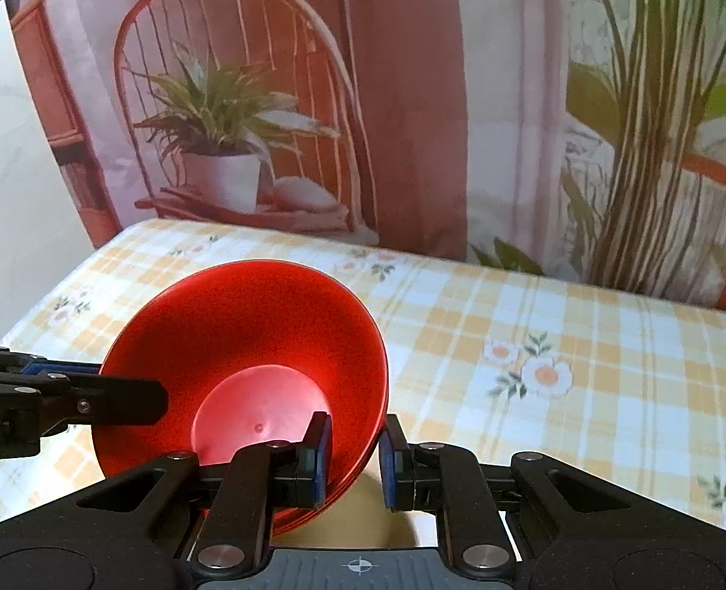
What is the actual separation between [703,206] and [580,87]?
0.154m

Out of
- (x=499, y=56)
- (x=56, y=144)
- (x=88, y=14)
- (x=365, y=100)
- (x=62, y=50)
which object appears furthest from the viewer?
(x=56, y=144)

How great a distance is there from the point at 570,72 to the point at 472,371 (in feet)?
0.865

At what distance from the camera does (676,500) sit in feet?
0.658

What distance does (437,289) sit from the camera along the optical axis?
38.2 cm

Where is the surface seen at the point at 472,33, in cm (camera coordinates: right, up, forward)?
(9.5, 22.9, 33.6)

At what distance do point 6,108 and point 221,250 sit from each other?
0.792 m

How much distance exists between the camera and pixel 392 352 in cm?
32.9

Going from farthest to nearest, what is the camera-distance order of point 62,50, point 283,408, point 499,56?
1. point 62,50
2. point 499,56
3. point 283,408

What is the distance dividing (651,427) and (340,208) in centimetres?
41.3

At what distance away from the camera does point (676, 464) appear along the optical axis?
21.9cm

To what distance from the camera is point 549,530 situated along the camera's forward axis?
0.203ft

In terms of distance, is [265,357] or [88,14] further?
[88,14]

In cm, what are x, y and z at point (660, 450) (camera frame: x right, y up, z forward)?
(19.1, -9.7, 22.9)

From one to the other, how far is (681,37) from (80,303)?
64.5 cm

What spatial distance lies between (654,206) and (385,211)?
11.54 inches

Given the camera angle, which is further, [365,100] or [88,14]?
[88,14]

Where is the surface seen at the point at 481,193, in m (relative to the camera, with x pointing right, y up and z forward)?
(0.119, 0.103, 0.437)

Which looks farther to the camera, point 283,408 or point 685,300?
point 685,300

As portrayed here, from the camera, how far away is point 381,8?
0.352 m

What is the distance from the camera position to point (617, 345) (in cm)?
30.4

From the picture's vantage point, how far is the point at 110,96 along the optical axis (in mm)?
580

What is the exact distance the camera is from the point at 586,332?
0.320 m
